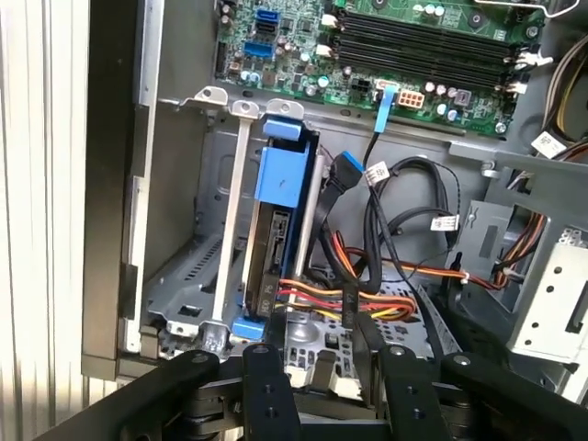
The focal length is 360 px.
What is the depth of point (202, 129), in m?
0.31
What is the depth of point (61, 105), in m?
0.33
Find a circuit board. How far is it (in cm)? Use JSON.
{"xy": [295, 54], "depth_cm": 29.0}
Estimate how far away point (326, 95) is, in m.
0.30
